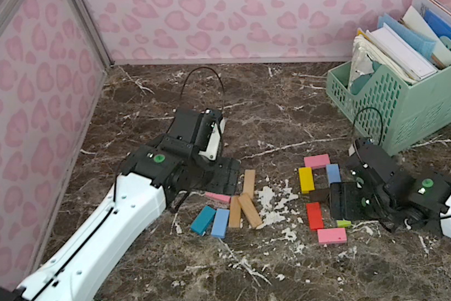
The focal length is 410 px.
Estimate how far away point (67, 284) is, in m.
0.425
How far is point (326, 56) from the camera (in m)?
1.276
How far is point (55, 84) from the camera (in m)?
1.031
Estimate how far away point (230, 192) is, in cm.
74.1
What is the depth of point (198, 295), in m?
0.825
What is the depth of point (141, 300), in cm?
81.8
